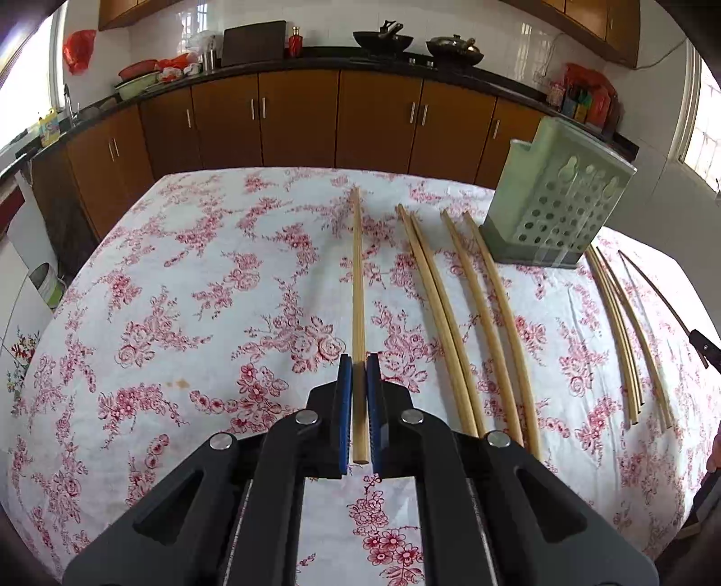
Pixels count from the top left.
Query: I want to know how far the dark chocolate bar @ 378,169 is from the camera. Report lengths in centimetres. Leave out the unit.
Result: Not in this picture
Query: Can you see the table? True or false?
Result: True
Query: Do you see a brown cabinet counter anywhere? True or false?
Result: True
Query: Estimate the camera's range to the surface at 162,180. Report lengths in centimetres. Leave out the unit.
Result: 30.4
